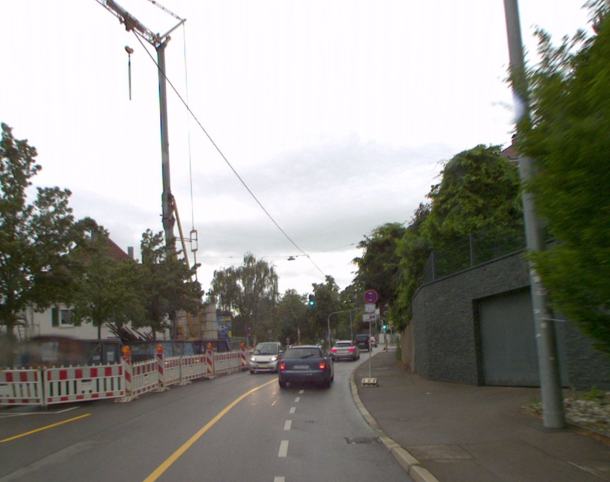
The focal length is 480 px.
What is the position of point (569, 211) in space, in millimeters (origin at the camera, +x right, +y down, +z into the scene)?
(2652, -234, 5373)

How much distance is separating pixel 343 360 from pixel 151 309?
14.5m

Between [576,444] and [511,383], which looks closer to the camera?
[576,444]

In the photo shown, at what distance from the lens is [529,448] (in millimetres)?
5803

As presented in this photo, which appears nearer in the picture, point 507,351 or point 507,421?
point 507,421

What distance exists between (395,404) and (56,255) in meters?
10.7

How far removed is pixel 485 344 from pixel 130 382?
9808 mm

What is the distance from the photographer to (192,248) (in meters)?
33.4

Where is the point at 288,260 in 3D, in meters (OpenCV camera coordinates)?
(-1.26, 1.44, 34.06)

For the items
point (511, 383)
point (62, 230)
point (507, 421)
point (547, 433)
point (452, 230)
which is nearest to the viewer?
point (547, 433)

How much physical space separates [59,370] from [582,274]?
11411 mm

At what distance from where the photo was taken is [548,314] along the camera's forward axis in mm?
7223

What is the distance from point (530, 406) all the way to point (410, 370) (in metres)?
10.6

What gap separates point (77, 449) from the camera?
6.38 meters

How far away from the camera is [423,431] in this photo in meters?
7.24

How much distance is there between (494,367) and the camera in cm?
1268

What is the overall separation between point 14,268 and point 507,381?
13.6 metres

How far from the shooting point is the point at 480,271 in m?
13.3

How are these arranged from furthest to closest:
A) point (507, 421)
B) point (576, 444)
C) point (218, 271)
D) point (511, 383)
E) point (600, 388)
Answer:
point (218, 271), point (511, 383), point (600, 388), point (507, 421), point (576, 444)

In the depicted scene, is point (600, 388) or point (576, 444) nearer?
point (576, 444)

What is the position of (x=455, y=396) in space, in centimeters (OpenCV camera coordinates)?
(331, 342, 1060)

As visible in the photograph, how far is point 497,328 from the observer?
12.7 meters

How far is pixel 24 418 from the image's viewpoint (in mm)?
9540
